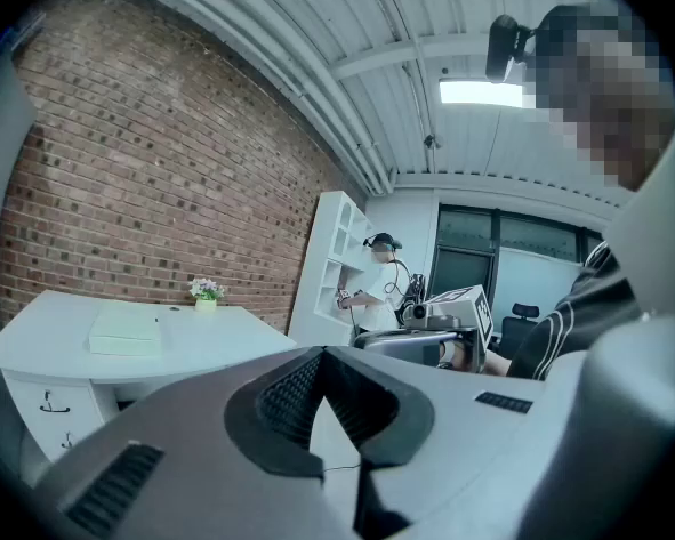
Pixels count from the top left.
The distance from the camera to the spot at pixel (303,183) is 59.7 in.
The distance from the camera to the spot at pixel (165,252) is 27.5 in.
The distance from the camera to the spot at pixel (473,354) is 5.8 in.
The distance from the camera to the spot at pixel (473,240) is 86.4 in.
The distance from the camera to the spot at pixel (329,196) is 63.6 in.
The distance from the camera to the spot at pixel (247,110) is 34.0 in.
